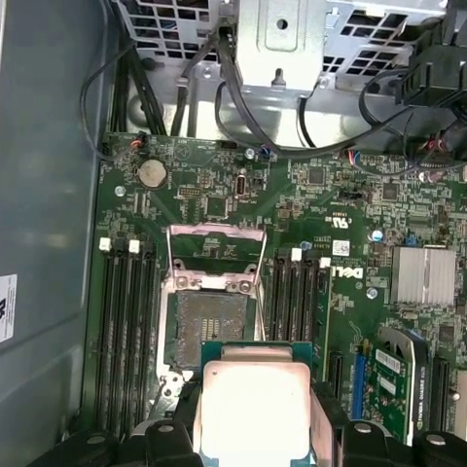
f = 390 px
Prompt: Suppose the photo fades out column by column, beginning on the left. Is the green motherboard seen at (336, 221) gone before the middle of the picture?
Response: No

Prompt: Which side, left or right, should the arm veer to avoid clipping the silver heatsink?
Response: Left

Prompt: If I add a logo on one half, which half makes it overlap the silver heatsink, right or left?
Response: Right

Prompt: Sharing only one half of the picture, right or left, which half would mostly leave out the green motherboard seen at (336, 221)?
Response: Left

